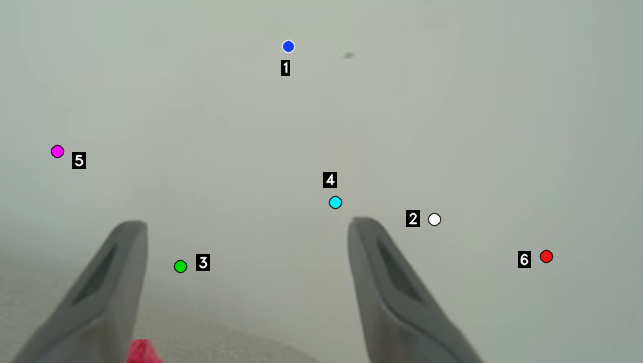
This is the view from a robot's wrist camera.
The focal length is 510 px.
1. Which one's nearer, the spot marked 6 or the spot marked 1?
spot marked 1
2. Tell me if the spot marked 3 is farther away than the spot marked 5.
Yes.
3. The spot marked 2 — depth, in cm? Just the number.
49.2
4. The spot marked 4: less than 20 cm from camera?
No.
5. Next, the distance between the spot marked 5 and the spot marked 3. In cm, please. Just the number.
15.9
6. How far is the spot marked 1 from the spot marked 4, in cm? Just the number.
14.5
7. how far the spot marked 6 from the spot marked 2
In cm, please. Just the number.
12.5
